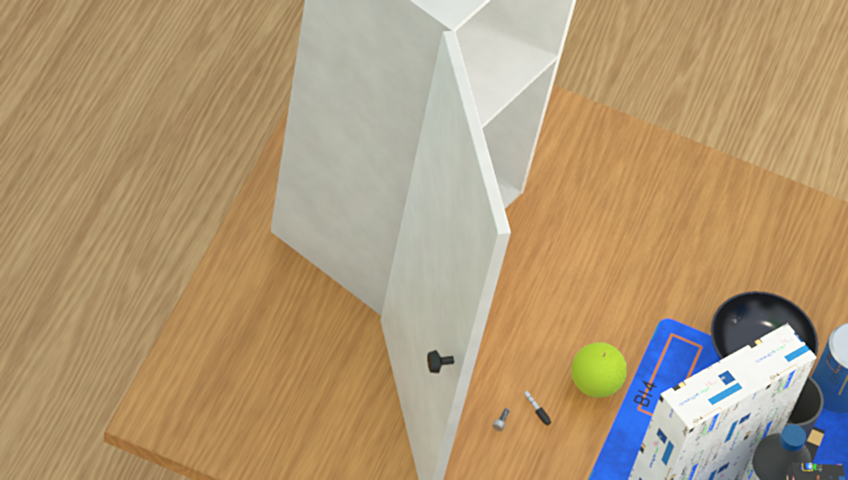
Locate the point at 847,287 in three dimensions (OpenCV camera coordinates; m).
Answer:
(0.562, 0.063, 3.711)

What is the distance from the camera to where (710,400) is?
10.632 feet

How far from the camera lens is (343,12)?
322.0 cm

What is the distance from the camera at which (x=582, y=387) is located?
352.9 centimetres

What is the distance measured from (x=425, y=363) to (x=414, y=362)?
0.060m

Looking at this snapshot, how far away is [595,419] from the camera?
354.1cm

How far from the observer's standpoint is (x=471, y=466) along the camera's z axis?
3.478 meters

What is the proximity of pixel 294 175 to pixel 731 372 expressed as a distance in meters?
0.625

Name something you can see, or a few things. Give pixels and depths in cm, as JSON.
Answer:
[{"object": "plug", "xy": [538, 409], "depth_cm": 352.6}]

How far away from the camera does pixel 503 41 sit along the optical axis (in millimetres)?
3484

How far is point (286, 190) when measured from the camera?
11.648 feet

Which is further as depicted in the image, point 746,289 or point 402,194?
point 746,289

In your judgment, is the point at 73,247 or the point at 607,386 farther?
the point at 73,247

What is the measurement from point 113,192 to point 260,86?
337mm

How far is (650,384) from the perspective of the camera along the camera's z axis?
11.748 feet

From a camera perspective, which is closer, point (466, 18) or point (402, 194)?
point (466, 18)

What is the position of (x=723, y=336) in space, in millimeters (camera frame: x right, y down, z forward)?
(389, 125, 3625)

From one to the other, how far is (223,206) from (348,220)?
1117 millimetres
